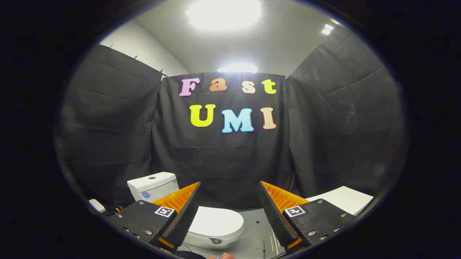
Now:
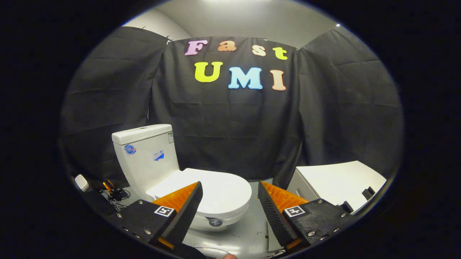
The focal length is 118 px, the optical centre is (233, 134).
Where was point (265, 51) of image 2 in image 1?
[254, 87]
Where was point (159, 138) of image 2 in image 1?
[167, 185]
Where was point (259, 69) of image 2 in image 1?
[250, 110]
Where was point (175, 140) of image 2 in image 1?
[179, 182]
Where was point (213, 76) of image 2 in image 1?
[208, 121]
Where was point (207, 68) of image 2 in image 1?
[201, 111]
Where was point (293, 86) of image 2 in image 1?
[283, 121]
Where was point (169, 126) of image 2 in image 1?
[173, 174]
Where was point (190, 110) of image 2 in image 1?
[189, 153]
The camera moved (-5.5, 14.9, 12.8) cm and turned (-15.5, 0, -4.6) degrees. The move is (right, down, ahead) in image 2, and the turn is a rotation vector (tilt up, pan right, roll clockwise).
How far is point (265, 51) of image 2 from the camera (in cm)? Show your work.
Match in image 1: (254, 87)
Lens distortion: too large to triangulate
Depth: about 108.0 cm
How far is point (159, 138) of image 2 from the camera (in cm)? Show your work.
Match in image 1: (167, 185)
Lens distortion: too large to triangulate
Depth: about 50.7 cm
